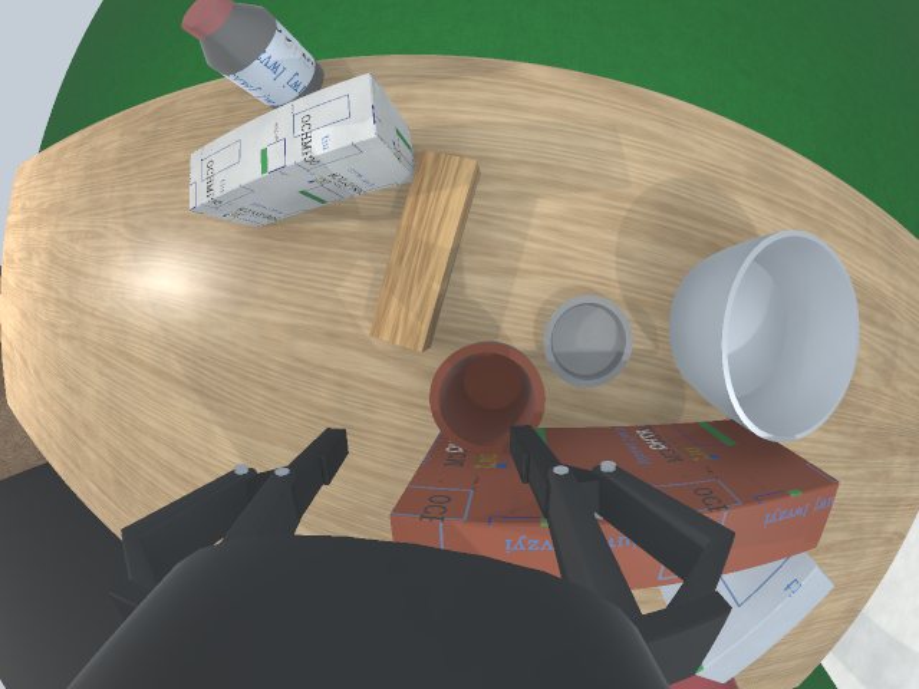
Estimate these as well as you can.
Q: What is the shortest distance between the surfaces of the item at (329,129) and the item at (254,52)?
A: 0.05 m
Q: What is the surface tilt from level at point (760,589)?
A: 90°
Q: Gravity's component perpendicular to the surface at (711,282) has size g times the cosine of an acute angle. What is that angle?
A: 88°
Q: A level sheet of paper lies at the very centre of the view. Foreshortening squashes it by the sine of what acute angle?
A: 79°
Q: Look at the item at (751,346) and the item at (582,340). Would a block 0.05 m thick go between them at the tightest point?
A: no
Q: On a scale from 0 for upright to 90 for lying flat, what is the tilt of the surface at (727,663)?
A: 90°
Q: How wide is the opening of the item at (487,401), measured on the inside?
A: 0.05 m
